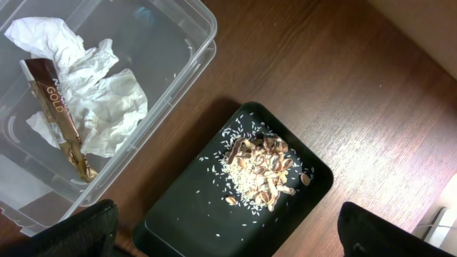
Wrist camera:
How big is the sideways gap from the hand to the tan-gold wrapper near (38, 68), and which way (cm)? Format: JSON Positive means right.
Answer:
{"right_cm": -22.7}
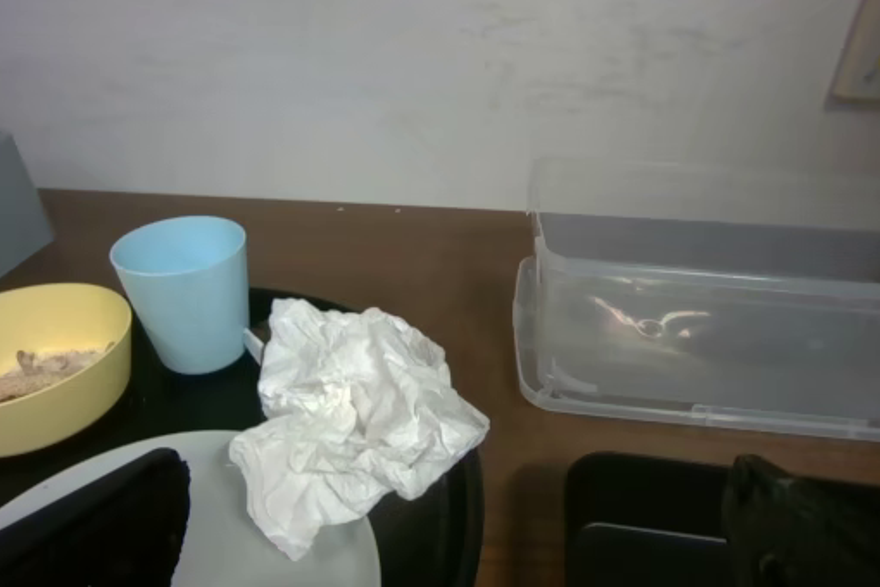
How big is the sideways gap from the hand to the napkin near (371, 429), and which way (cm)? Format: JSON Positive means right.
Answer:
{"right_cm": -4.0}
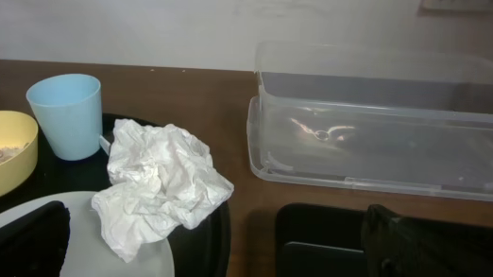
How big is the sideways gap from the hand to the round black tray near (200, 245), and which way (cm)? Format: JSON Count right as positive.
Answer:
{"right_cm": -1.2}
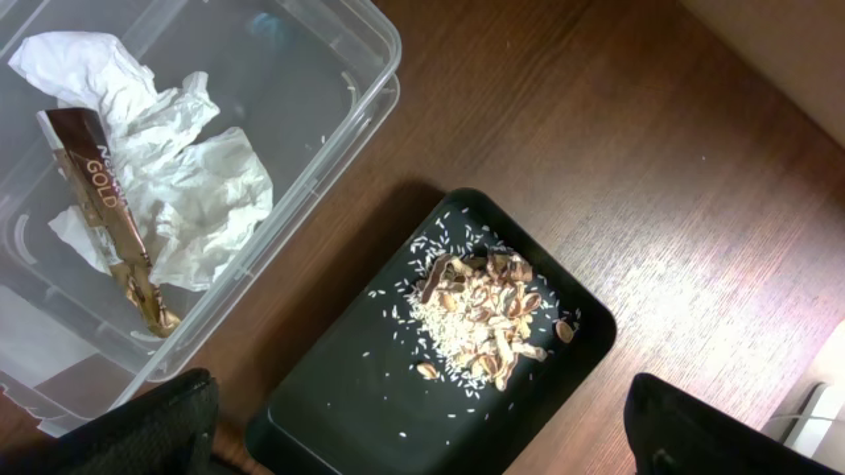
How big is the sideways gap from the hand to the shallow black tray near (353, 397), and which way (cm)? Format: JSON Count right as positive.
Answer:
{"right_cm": -5.8}
